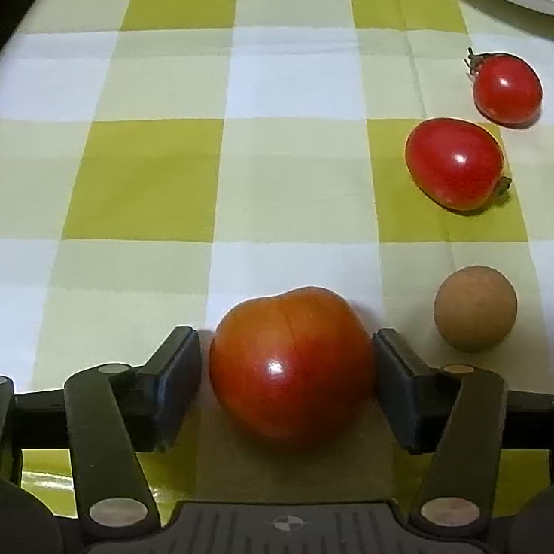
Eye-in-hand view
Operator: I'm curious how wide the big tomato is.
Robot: 41mm
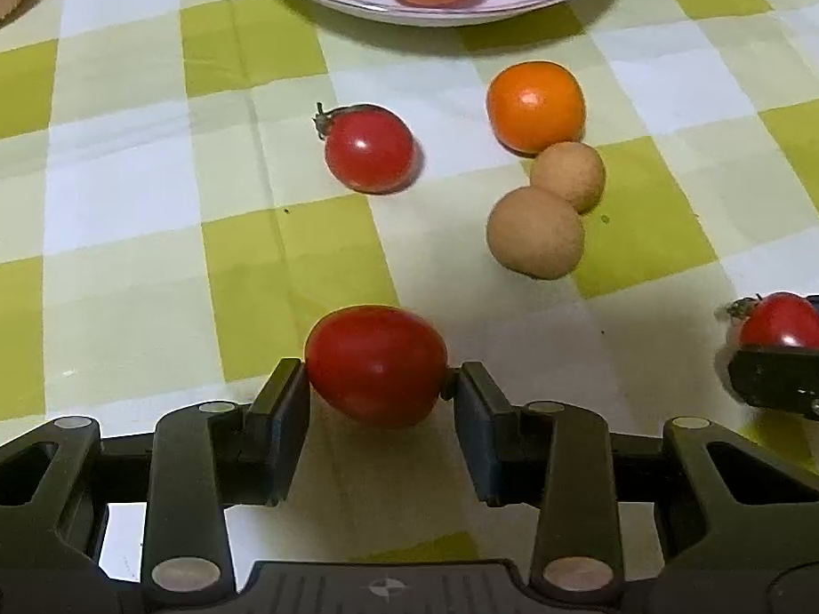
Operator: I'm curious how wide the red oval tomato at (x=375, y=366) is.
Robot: 33mm
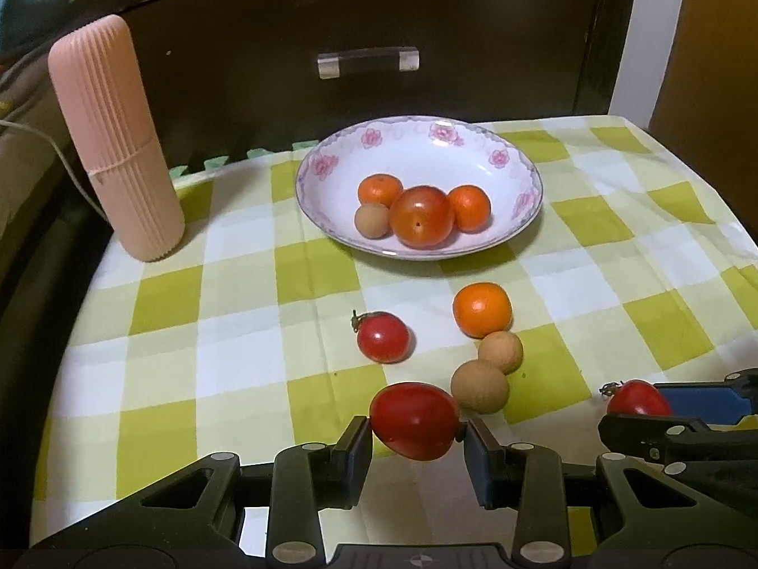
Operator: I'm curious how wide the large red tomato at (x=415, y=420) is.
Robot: 33mm
